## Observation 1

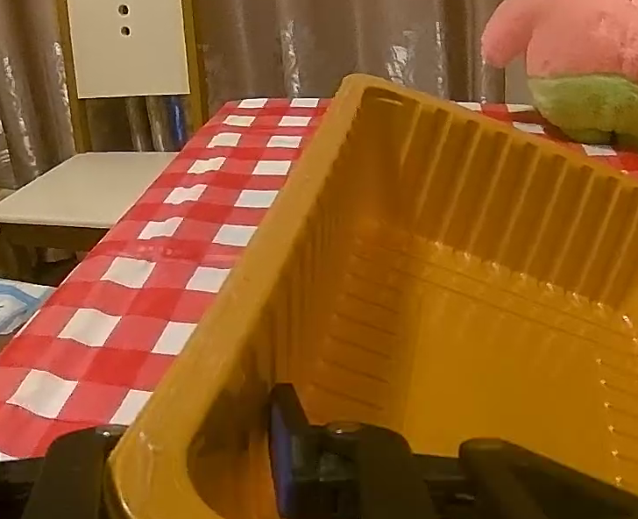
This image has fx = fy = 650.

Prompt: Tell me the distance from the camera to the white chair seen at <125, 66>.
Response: Maybe 1.494 m.

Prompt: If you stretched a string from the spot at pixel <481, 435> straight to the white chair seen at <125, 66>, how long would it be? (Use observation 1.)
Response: Looks like 1.472 m.

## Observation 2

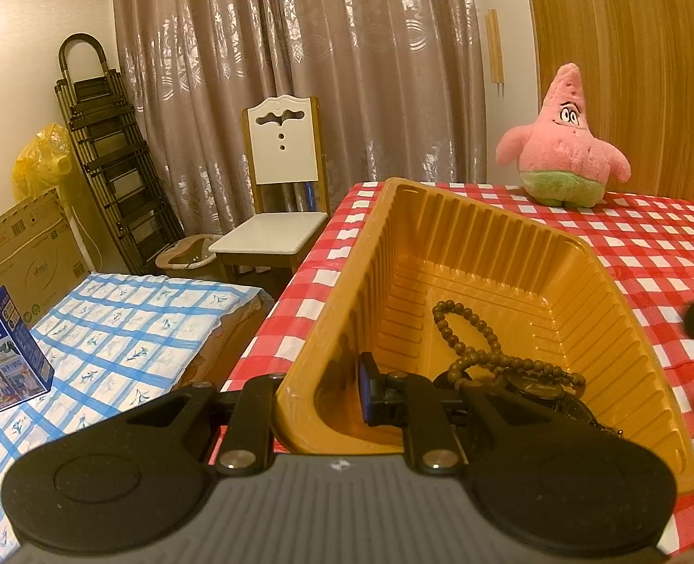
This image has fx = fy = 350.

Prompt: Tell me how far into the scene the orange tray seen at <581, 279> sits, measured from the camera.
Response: 0.264 m or so.

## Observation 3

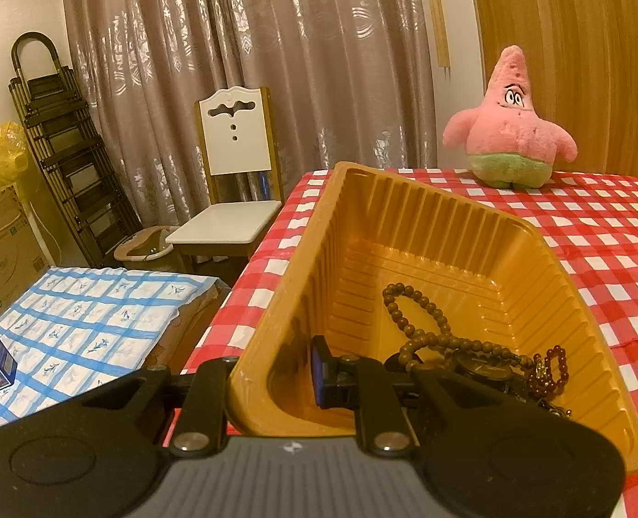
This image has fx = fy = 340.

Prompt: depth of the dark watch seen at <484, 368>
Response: That's 0.193 m.

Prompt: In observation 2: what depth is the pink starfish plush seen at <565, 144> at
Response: The camera is 0.427 m from the pink starfish plush seen at <565, 144>.

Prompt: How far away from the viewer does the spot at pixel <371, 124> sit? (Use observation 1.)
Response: I'd say 0.300 m.

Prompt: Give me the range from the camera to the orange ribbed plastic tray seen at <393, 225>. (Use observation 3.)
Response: Its depth is about 0.326 m.

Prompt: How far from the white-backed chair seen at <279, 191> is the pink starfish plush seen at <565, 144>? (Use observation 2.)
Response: It comes to 1.386 m.

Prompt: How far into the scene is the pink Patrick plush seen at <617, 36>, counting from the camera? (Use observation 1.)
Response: Approximately 0.469 m.

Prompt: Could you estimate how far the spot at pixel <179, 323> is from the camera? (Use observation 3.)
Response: About 0.789 m.

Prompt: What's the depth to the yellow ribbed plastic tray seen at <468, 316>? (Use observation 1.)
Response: Estimated at 0.280 m.

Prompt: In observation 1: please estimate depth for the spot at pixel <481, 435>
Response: About 0.226 m.

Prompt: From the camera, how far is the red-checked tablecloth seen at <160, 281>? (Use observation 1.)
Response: Approximately 0.379 m.

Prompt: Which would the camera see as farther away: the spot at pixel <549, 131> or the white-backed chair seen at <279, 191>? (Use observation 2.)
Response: The white-backed chair seen at <279, 191>, it's more distant.

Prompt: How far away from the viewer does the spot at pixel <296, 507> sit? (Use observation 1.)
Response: Looks like 0.098 m.

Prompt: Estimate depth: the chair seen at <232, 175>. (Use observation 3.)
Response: The depth is 1.602 m.

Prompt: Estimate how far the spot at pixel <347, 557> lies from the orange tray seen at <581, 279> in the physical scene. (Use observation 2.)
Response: Close to 0.313 m.

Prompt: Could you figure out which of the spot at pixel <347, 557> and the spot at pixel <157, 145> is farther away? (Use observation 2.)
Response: It would be the spot at pixel <157, 145>.

